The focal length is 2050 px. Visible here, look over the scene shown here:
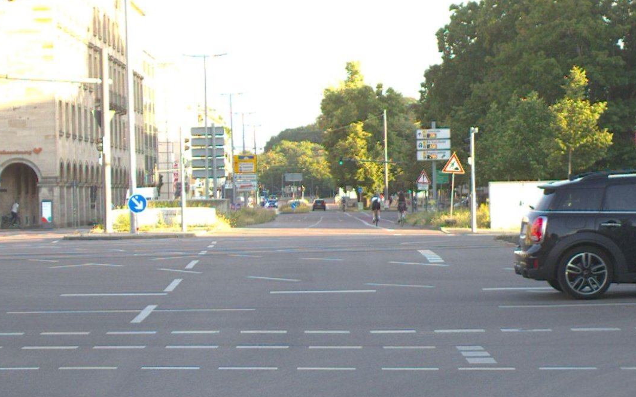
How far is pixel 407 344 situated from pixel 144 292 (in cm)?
896

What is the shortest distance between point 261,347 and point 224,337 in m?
1.25

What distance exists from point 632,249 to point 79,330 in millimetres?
7463

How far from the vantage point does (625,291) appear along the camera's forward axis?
2747cm

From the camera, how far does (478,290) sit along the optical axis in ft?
92.1

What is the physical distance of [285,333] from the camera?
2158cm

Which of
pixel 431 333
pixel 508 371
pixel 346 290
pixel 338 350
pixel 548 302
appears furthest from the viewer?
pixel 346 290

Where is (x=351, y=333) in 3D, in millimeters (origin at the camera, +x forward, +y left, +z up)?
(21545, -355, -1417)

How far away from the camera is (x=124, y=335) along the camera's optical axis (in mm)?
21529

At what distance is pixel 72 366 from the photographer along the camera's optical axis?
17840mm

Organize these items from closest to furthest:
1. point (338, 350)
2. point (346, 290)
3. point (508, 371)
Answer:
point (508, 371), point (338, 350), point (346, 290)

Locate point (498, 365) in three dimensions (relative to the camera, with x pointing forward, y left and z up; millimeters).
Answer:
(18081, -1595, -1462)

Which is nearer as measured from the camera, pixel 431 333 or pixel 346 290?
pixel 431 333

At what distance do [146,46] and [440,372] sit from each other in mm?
48166

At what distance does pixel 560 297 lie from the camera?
87.2 ft

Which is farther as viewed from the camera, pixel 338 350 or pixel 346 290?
pixel 346 290

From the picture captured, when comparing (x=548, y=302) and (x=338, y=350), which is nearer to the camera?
(x=338, y=350)

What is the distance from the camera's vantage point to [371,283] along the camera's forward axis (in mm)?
29710

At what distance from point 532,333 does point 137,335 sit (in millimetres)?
4143

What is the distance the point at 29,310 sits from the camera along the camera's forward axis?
25.2m

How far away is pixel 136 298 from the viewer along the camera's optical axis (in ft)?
90.8

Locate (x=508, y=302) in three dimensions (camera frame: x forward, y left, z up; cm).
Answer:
(2564, -238, -130)

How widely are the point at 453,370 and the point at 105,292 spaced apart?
1195cm
